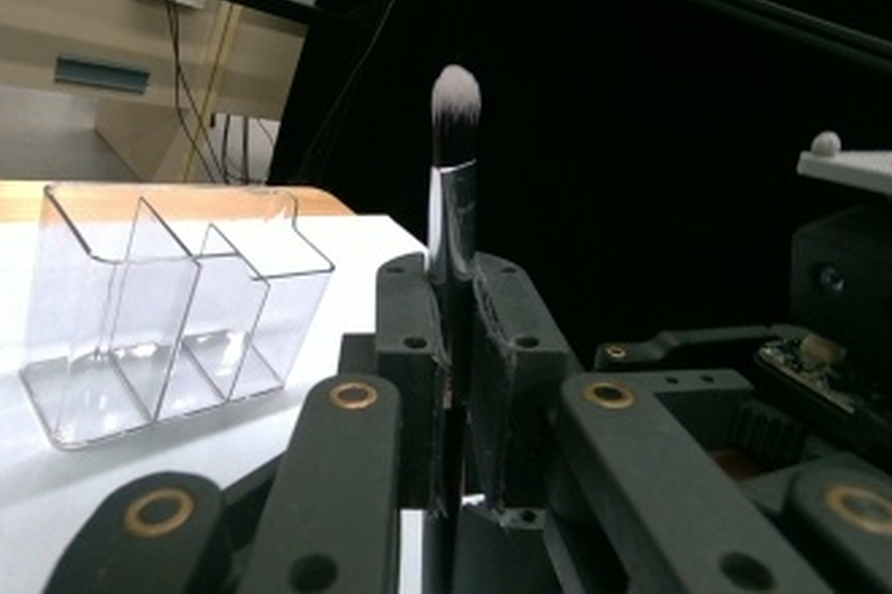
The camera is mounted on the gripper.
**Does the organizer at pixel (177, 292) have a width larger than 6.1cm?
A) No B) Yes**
B

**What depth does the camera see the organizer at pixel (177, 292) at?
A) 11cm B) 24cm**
B

